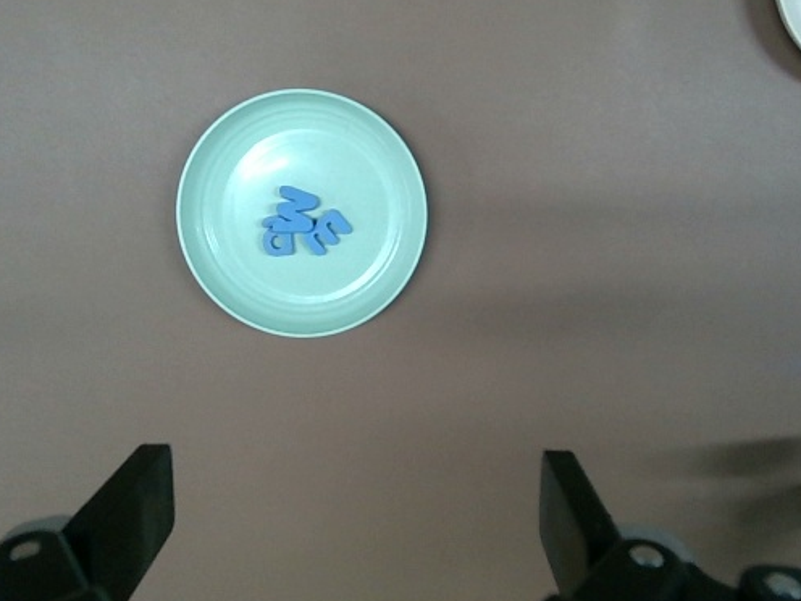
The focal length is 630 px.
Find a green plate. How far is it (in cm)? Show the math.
Pixel: (268, 249)
Endpoints: (176, 213), (425, 213)
Size in pixels = 425 − 176 = 249 px
True size ≈ 19.9 cm
Distance from the camera = focal length × true size / size in pixels = 630 × 19.9 / 249 = 50.3 cm
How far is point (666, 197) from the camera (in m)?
0.547
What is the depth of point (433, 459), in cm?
56.8
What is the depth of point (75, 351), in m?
0.532
